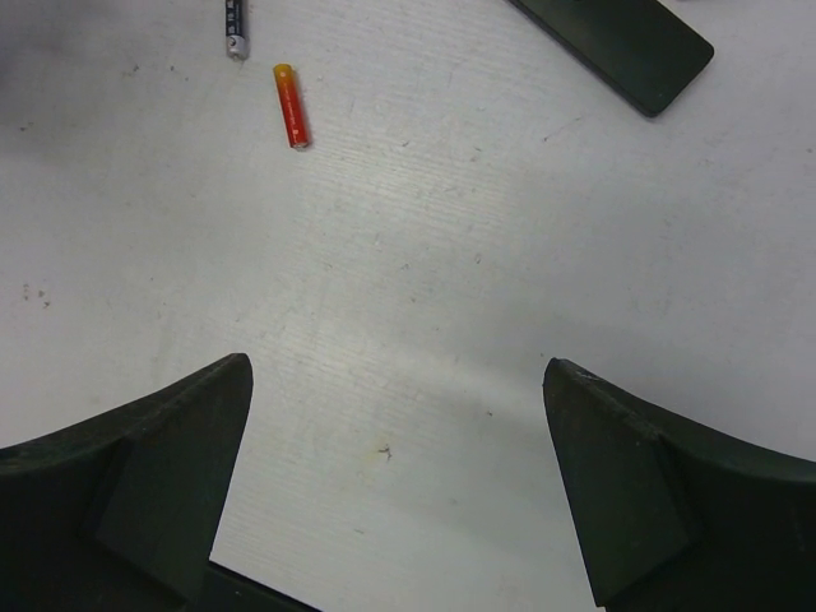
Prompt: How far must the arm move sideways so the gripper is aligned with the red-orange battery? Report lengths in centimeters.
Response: 6.0cm to the left

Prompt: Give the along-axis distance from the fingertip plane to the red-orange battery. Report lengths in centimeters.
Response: About 17.9cm

